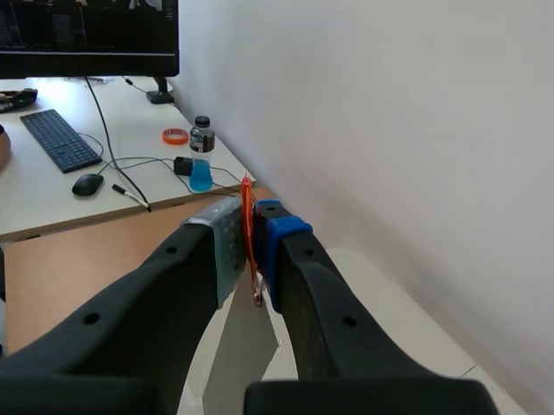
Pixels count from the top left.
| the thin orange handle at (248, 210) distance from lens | 121mm |
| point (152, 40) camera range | 1207mm |
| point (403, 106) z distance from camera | 641mm |
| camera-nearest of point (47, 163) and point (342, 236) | Point (342, 236) |
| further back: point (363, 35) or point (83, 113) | Point (83, 113) |
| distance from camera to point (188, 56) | 1401mm |
